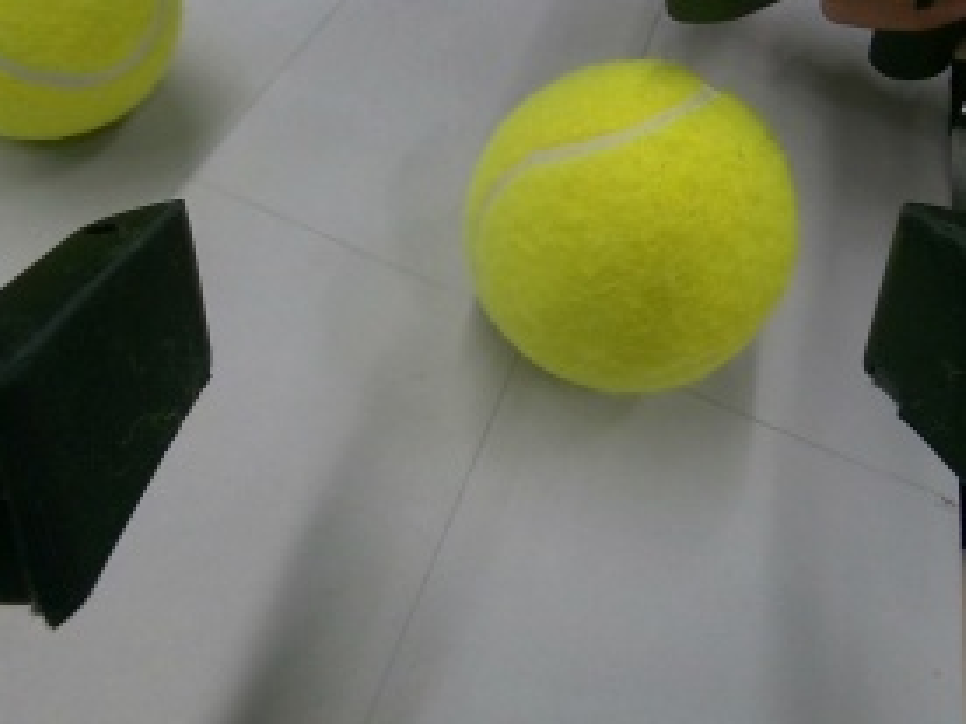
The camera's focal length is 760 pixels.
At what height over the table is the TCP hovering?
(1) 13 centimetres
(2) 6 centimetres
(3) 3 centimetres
(2)
